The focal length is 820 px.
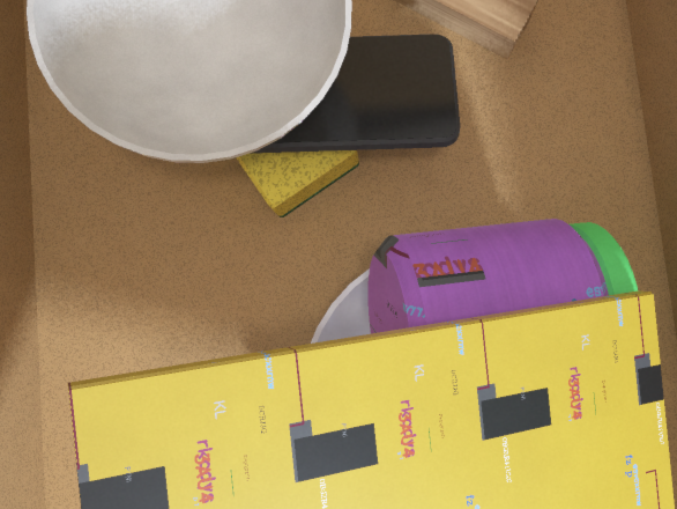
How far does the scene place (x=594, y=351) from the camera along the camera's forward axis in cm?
34.1

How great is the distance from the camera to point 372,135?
1.423 feet

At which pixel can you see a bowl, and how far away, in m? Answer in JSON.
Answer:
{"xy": [188, 15], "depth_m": 0.448}

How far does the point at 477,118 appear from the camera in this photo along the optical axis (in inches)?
19.40

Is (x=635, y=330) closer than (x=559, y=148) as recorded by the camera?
Yes

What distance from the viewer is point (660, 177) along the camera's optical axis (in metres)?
0.47

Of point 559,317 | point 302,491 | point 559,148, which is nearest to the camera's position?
point 302,491

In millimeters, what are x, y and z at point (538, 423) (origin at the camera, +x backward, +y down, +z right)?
(-332, 68, 81)

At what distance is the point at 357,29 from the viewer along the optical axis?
503mm

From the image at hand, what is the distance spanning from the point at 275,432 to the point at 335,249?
207 millimetres

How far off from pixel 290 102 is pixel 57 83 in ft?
0.37

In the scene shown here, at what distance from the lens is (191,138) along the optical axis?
0.43 meters

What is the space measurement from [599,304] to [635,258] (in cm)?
15.3

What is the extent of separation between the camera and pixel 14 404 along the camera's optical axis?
45.8 cm

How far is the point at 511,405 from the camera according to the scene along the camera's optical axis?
12.89 inches

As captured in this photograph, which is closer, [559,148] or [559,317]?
[559,317]

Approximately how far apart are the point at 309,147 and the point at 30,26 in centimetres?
14.6

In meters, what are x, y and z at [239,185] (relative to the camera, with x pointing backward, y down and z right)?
(-0.498, -0.042, -0.060)
